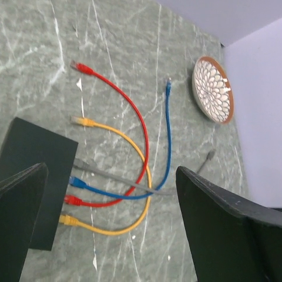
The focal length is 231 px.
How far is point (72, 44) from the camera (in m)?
0.419
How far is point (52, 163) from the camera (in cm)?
32.6
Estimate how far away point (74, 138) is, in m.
0.385
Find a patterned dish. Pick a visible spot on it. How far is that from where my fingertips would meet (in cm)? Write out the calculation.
Where the fingertips would meet: at (110, 169), depth ≈ 14.9 cm
Patterned dish: at (214, 88), depth ≈ 70.4 cm
Ahead = object depth - fingertip depth = 70.4 - 14.9 = 55.5 cm
Right of the fingertips ≈ 29.7 cm
Down from the fingertips ≈ -18.4 cm
Distance = √(ahead² + right² + down²) = √(55.5² + 29.7² + (-18.4)²) = 65.6 cm
